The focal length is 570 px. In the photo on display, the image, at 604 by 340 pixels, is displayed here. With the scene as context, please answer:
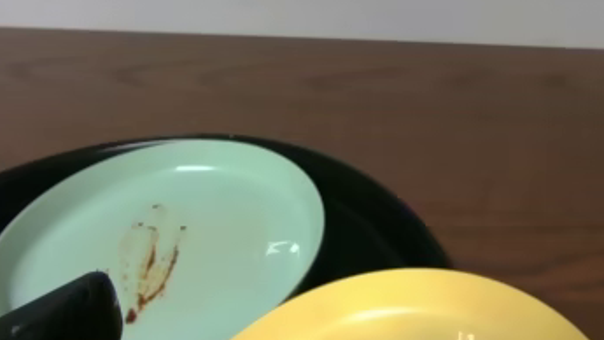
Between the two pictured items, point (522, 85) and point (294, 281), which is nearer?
point (294, 281)

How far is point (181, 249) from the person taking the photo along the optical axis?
1.177 ft

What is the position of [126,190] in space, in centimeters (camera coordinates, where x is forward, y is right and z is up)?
(40.0, -11.3, -1.2)

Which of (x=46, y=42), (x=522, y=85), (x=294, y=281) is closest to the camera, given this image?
(x=294, y=281)

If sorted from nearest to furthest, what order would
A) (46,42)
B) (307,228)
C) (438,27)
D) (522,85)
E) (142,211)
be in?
(307,228) < (142,211) < (522,85) < (438,27) < (46,42)

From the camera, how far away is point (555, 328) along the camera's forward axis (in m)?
0.23

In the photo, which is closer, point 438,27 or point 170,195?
point 170,195

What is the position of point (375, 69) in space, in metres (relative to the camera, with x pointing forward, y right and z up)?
(0.555, 0.074, 0.100)

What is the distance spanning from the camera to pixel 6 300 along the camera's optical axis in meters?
0.33

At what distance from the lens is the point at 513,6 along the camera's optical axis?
0.55 metres

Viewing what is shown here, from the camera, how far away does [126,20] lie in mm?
660

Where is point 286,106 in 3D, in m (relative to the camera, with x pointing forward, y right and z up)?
(0.507, -0.012, 0.057)

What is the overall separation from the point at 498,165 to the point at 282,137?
171mm

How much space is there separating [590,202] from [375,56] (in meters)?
0.28

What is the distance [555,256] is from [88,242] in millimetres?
281

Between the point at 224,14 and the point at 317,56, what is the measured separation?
0.12 metres

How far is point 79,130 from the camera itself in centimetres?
49.9

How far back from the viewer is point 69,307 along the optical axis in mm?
91

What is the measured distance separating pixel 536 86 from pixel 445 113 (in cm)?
10.3

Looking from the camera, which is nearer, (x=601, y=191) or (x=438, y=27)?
(x=601, y=191)

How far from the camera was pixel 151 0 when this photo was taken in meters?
0.64

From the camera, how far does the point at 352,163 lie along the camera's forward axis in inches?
16.70

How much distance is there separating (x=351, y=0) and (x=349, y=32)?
36mm
